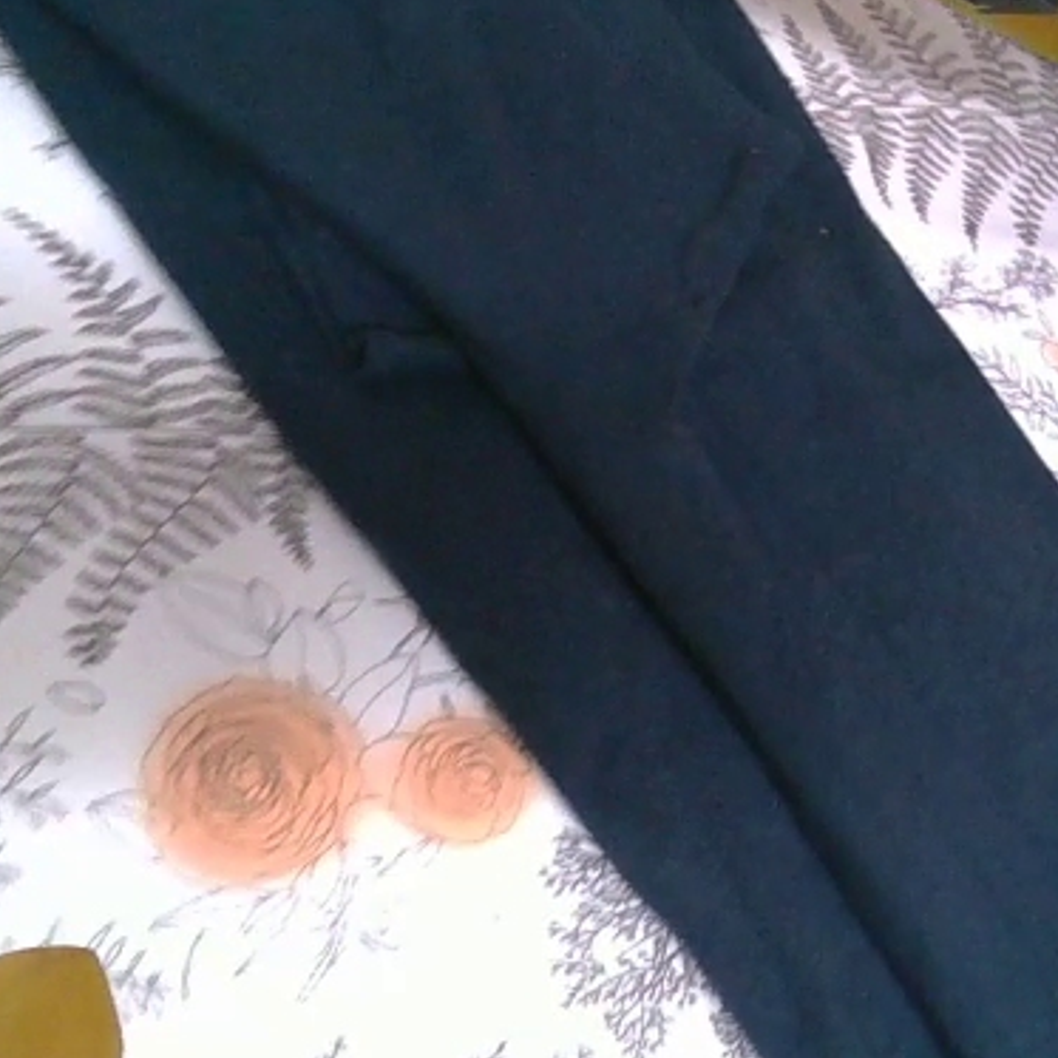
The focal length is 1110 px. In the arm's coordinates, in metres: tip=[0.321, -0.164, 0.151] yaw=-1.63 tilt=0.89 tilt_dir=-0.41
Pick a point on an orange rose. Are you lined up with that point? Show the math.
Orange rose: pixel (251, 781)
Going straight down, the gripper lands at: (393, 1002)
Gap right in the picture ≈ -0.030 m
Gap up in the picture ≈ 0.040 m
Picture right, in the arm's axes = (cos(yaw), sin(yaw)) = (cos(-1.63), sin(-1.63)) = (-0.059, -0.998)
Picture up, in the arm's axes = (-sin(yaw), cos(yaw)) = (0.998, -0.059)
Move = gap right × picture right + gap up × picture up = -0.030 × (-0.059, -0.998) + 0.040 × (0.998, -0.059) = (0.042, 0.028) m
Goal = tip + move = (0.321, -0.164) + (0.042, 0.028) = (0.363, -0.136) m
Length of the move = √(0.042² + 0.028²) = 0.050 m
Lined up (within 0.02 m)? 0.050 ≥ 0.02, so no
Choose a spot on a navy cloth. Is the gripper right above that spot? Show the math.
Navy cloth: pixel (477, 174)
Going straight down, the gripper lands at: (393, 1002)
Gap right in the picture ≈ 0.004 m
Gap up in the picture ≈ 0.177 m
Picture right, in the arm's axes = (cos(yaw), sin(yaw)) = (cos(-1.63), sin(-1.63)) = (-0.059, -0.998)
Picture up, in the arm's axes = (-sin(yaw), cos(yaw)) = (0.998, -0.059)
Move = gap right × picture right + gap up × picture up = 0.004 × (-0.059, -0.998) + 0.177 × (0.998, -0.059) = (0.176, -0.014) m
Goal = tip + move = (0.321, -0.164) + (0.176, -0.014) = (0.497, -0.178) m
Length of the move = √(0.176² + (-0.014)²) = 0.177 m
Lined up (within 0.02 m)? 0.177 ≥ 0.02, so no
